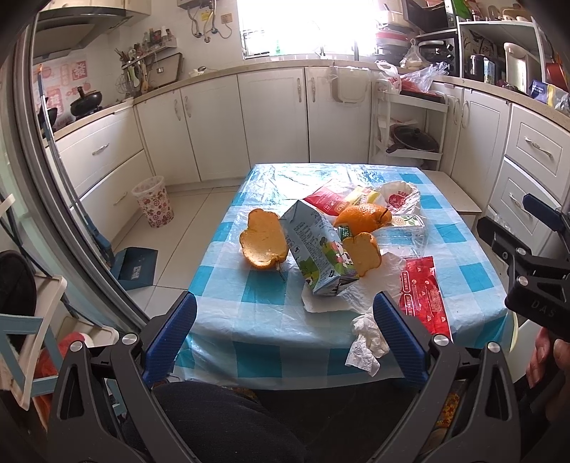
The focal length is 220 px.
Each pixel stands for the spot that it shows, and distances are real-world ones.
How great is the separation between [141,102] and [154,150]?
0.368 meters

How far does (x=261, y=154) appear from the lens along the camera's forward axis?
1274mm

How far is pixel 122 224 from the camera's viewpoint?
1083 mm

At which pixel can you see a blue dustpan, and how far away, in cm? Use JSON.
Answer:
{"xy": [134, 267], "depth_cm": 90.5}

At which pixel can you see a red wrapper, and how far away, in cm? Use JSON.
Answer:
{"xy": [422, 292], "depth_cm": 24.5}

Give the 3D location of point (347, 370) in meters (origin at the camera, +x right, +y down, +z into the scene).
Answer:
(0.078, 0.169, 0.221)

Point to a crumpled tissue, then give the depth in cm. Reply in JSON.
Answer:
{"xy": [367, 338], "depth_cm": 20.0}

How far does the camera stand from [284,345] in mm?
221

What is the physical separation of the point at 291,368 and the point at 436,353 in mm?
215

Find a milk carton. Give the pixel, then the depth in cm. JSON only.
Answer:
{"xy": [317, 256], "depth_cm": 26.5}

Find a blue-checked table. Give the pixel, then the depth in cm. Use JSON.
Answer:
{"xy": [228, 321], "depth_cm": 24.4}

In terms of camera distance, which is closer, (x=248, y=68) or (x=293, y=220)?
(x=293, y=220)

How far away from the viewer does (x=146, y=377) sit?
0.053 meters

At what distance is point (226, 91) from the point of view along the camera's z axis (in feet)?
3.380

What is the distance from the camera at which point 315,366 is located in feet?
0.735

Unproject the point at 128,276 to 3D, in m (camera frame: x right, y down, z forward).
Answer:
(-0.740, 0.216, 0.843)

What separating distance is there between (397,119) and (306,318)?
1.240 meters

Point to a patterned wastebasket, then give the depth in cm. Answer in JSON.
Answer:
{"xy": [153, 201], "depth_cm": 107.4}

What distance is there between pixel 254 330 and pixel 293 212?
0.160 m

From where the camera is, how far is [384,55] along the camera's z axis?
1.042 m

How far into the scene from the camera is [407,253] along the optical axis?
0.308 meters

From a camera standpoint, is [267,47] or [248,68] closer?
[248,68]
